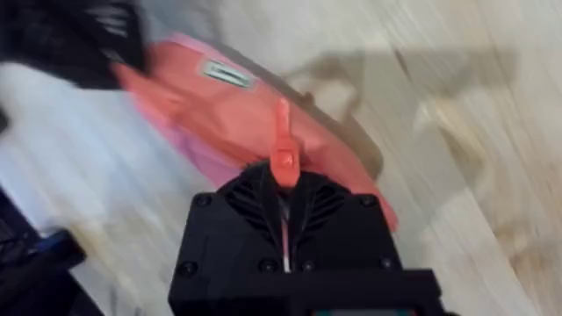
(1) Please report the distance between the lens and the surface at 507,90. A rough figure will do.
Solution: 26 cm
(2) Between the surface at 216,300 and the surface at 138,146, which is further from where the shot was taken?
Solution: The surface at 138,146
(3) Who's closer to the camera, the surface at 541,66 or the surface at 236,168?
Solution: The surface at 236,168
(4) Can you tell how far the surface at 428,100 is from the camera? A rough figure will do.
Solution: 28 cm
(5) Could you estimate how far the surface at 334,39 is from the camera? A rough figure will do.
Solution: 28 cm
